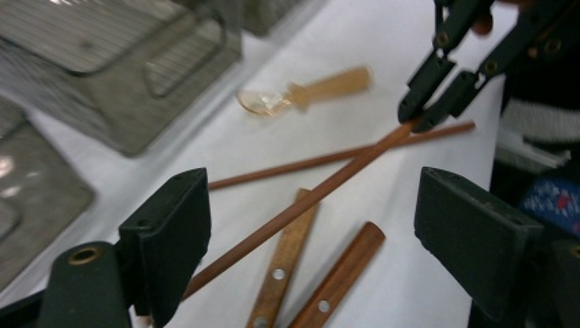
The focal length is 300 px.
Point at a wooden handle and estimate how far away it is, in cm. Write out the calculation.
Pixel: (315, 313)
Opposite edges: (329, 273), (348, 287)
Size in pixels = √((348 - 329)² + (287 - 273)²) = 24 px
True size ≈ 1.3 cm
Distance from the camera = focal length · true size / size in pixels = 300 · 1.3 / 24 = 16.2 cm
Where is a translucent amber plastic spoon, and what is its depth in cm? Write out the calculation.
Pixel: (264, 104)
Opposite edges: (244, 106), (370, 79)
Size in pixels = √((370 - 244)² + (106 - 79)²) = 129 px
True size ≈ 11.7 cm
Distance from the camera = focal length · true size / size in pixels = 300 · 11.7 / 129 = 27.2 cm
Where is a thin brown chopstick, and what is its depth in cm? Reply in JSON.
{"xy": [323, 160], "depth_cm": 22.6}
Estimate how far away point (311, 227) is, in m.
0.197
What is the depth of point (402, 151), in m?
0.241
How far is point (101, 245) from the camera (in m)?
0.064
